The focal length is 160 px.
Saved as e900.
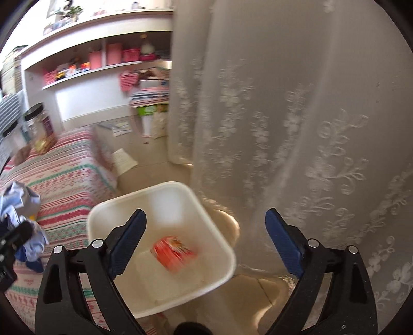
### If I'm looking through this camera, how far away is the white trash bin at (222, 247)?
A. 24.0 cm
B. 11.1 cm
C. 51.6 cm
A

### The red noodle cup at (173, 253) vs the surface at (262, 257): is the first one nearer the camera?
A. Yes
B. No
B

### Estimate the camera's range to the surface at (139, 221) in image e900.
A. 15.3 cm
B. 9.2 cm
B

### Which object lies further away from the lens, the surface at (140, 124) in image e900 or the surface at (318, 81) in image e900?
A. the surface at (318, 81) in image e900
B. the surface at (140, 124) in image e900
B

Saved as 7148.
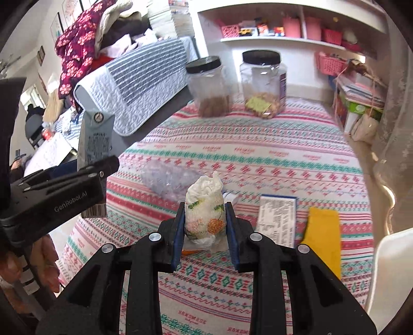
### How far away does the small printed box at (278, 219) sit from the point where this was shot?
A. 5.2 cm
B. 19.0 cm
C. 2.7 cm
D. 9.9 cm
B

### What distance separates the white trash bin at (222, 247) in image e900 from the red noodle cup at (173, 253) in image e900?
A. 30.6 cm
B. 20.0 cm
B

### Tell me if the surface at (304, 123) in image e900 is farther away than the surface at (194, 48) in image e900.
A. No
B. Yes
A

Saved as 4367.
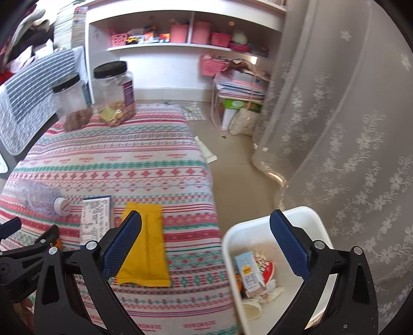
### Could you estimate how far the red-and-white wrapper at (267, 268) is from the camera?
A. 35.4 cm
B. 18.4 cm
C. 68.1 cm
A

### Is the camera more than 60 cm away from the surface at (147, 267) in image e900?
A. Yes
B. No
B

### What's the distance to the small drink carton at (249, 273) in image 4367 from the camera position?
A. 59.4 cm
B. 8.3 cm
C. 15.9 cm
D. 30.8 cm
D

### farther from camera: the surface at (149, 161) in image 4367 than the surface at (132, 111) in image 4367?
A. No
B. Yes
A

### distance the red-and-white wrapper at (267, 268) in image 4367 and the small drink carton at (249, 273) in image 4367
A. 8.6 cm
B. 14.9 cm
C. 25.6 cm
A

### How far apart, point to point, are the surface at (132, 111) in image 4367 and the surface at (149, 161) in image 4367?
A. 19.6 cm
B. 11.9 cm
A

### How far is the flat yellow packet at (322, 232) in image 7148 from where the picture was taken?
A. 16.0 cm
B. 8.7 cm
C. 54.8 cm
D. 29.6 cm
A

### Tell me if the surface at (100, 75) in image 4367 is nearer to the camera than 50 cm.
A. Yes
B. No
A

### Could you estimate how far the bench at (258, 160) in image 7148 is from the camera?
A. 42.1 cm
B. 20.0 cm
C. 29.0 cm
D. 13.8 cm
C

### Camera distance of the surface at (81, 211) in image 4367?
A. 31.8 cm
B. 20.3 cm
B

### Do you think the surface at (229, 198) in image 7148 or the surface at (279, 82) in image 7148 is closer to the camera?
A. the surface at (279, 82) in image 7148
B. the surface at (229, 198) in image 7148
B

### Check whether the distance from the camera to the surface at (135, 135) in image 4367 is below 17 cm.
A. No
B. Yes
A

